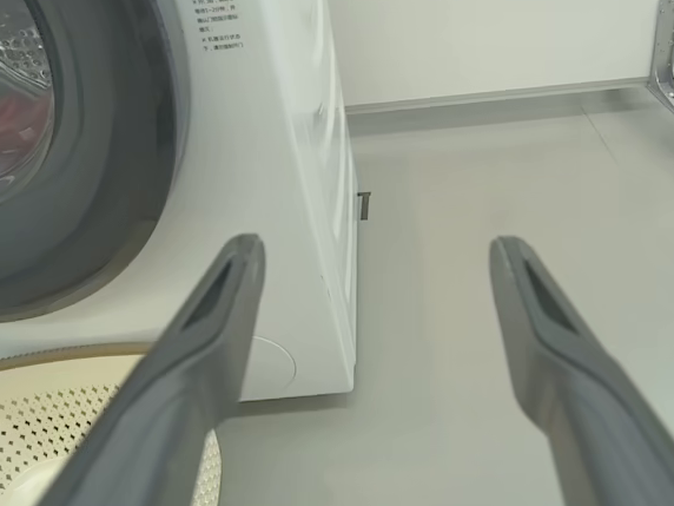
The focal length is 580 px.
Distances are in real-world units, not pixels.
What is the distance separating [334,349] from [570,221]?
437 mm

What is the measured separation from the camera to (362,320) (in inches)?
28.74

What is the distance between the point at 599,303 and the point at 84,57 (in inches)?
23.45

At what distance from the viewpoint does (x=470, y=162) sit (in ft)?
3.220

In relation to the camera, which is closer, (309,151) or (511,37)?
(309,151)

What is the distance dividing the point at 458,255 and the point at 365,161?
323 mm

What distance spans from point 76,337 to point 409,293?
15.62 inches

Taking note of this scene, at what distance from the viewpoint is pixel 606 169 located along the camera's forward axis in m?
0.896

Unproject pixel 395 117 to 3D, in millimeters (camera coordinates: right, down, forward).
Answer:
(116, -274, 1154)

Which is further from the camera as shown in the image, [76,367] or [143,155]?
[76,367]

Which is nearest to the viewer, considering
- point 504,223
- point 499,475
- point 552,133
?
point 499,475

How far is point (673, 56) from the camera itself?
946mm

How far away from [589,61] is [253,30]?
779 millimetres

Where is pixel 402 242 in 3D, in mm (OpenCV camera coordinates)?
(94, -16, 836)

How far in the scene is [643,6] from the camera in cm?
90.8

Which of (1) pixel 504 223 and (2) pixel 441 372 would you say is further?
(1) pixel 504 223

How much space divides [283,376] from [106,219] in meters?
0.252

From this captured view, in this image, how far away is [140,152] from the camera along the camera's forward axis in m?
0.401

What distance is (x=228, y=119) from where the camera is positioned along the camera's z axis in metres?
0.423

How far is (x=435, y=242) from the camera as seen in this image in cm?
82.5

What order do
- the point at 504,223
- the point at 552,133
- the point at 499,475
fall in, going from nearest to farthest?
the point at 499,475
the point at 504,223
the point at 552,133

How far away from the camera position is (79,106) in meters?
0.395

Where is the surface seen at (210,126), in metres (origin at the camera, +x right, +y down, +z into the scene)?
(-0.093, -0.093, 0.425)
